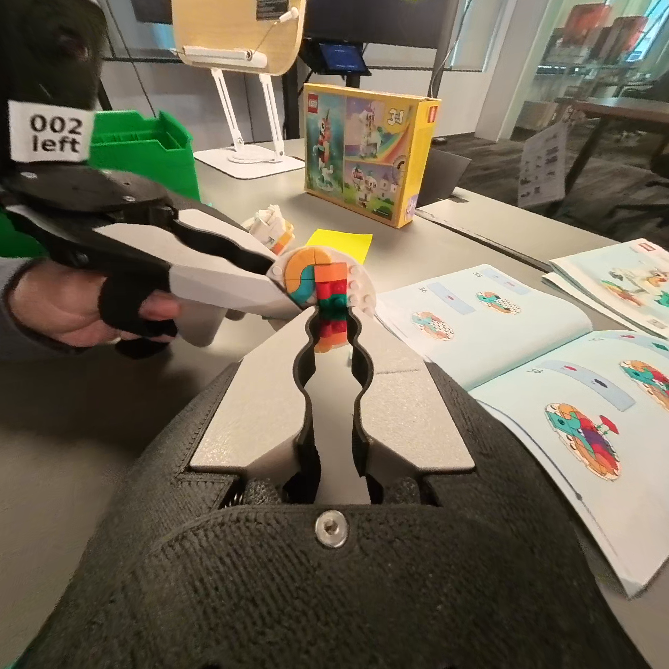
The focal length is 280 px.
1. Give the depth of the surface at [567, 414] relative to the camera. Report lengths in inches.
6.6 in.
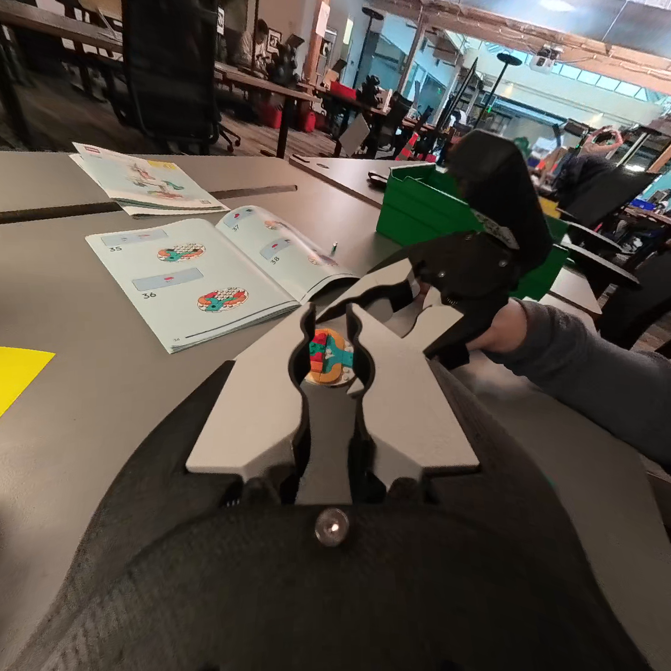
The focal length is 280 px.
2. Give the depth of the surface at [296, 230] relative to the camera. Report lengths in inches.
16.2 in.
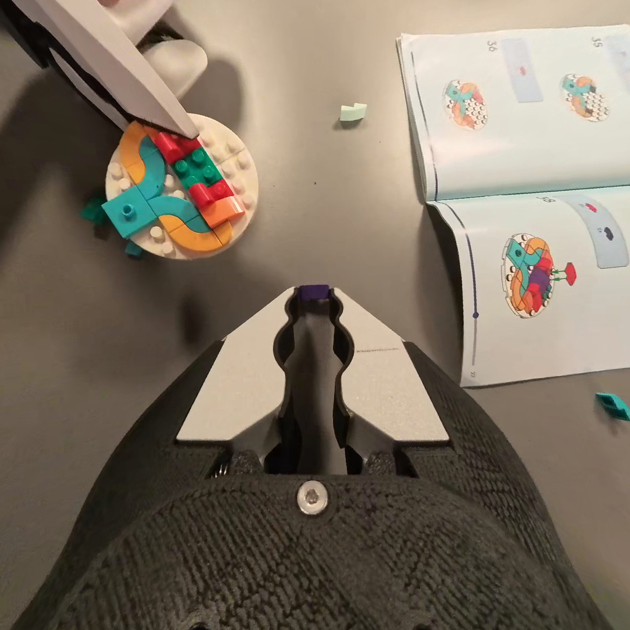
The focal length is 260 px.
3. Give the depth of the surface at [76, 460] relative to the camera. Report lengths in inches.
5.5 in.
